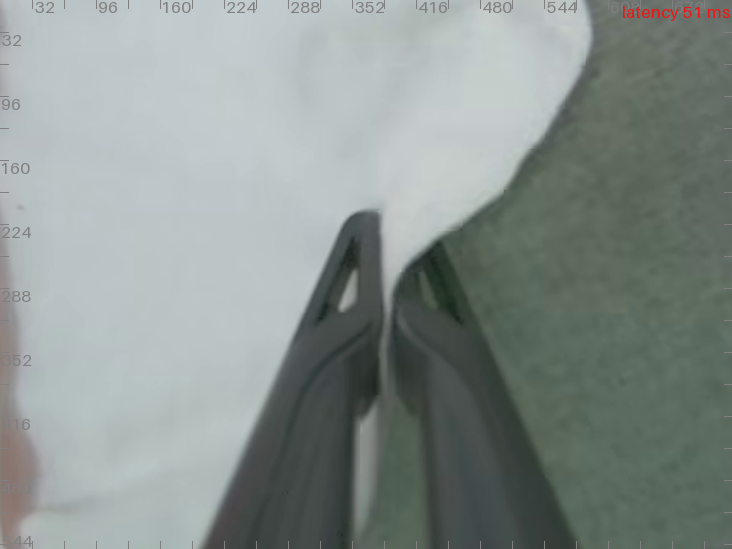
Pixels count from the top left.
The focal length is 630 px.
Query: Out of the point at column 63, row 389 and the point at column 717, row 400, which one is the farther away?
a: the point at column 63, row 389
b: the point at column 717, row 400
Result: a
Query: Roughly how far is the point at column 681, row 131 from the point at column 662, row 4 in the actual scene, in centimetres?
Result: 2.1 centimetres
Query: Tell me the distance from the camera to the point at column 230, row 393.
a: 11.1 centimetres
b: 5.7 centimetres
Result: a
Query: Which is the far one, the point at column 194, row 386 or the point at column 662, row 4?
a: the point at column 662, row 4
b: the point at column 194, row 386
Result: b
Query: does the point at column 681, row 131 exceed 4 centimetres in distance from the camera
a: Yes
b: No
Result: a
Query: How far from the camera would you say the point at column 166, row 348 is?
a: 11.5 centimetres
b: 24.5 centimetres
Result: a
